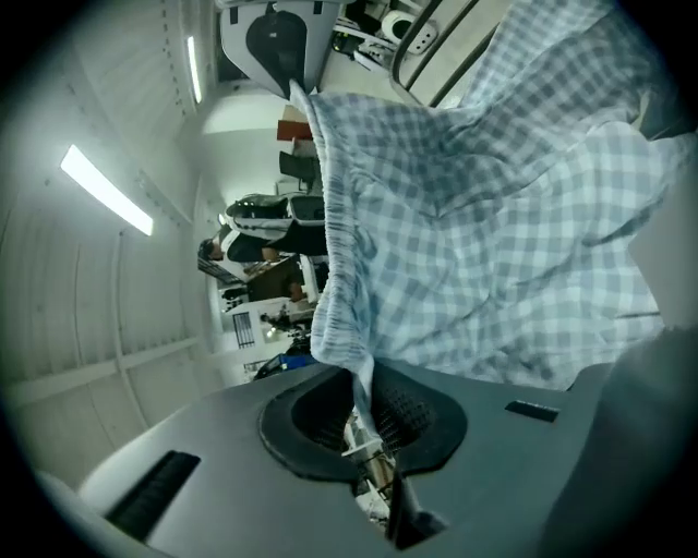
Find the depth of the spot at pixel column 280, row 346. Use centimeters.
About 255.0 centimeters.
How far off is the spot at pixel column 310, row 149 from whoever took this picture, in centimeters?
The spot at pixel column 310, row 149 sits about 252.9 centimeters away.
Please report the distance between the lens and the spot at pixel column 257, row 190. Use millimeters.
That's 3415 millimeters.
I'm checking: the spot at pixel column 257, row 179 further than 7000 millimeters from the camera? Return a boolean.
False
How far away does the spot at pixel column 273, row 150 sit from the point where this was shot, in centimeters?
About 258.2 centimeters.
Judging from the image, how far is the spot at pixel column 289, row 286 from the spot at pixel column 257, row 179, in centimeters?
About 280.9 centimeters, straight-line.
